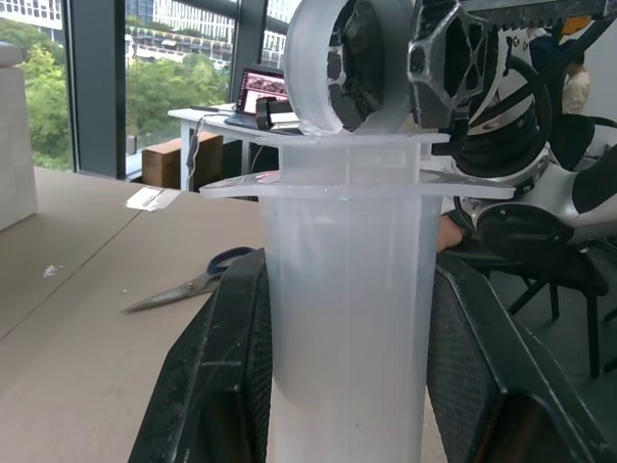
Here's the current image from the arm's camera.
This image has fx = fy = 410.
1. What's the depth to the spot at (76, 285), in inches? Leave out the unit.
14.5
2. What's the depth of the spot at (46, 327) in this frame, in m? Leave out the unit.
0.311
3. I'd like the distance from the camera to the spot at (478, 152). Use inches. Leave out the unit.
10.4
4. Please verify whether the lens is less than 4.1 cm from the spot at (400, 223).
no
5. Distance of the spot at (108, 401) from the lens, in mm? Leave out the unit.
258
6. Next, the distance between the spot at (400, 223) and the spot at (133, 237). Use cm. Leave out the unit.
45.3
